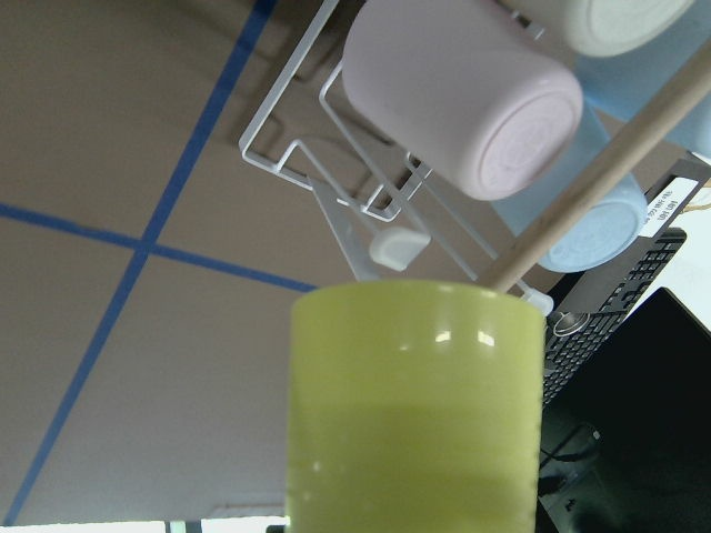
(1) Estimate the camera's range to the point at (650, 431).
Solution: The point at (650, 431) sits about 55.2 centimetres away.
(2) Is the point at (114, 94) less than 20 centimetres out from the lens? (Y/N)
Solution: N.
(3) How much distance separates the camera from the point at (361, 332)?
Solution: Roughly 9.2 centimetres.
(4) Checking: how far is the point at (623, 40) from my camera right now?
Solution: Maybe 17.3 centimetres.
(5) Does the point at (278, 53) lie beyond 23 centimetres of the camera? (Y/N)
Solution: Y.
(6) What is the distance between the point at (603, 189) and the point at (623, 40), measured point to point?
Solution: approx 5.4 centimetres
